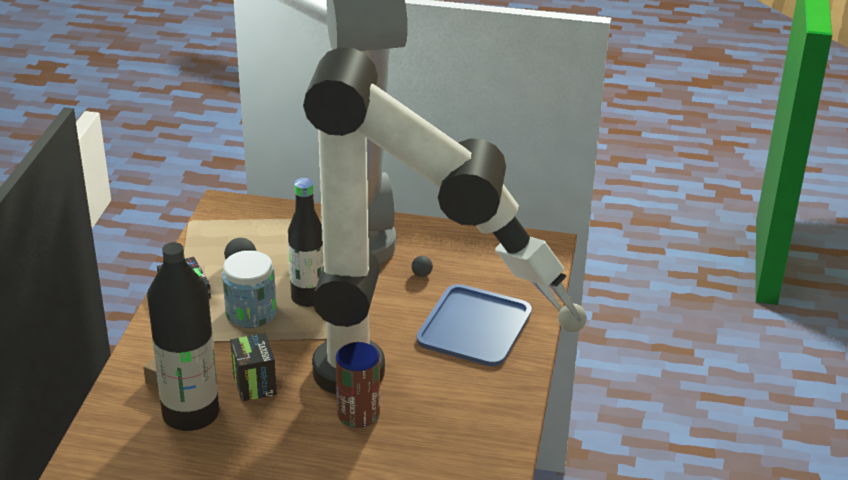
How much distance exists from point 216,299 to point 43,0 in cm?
319.7

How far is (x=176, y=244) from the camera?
201.6cm

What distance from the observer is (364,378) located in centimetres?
210.5

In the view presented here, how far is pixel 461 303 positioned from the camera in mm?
2414

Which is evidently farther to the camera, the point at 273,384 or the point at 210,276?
the point at 210,276

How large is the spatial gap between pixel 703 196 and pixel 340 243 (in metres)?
2.39

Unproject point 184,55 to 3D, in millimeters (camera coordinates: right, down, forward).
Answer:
(-833, -642, 4932)

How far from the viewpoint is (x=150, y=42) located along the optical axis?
5007 millimetres

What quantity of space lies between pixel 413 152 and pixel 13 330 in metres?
0.94

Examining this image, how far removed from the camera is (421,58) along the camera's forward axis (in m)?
2.75

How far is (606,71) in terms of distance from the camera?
16.016ft

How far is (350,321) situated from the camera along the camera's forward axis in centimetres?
214.2

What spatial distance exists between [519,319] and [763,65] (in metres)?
2.85

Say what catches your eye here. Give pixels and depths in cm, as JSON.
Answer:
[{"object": "can", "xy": [358, 384], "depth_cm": 210.9}, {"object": "jar", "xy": [249, 289], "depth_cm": 230.0}]

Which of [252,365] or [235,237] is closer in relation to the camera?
[252,365]

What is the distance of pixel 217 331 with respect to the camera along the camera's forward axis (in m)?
2.35

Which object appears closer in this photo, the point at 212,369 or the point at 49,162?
the point at 212,369

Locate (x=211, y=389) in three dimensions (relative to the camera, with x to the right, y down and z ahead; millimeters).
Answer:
(-320, 225, 2136)
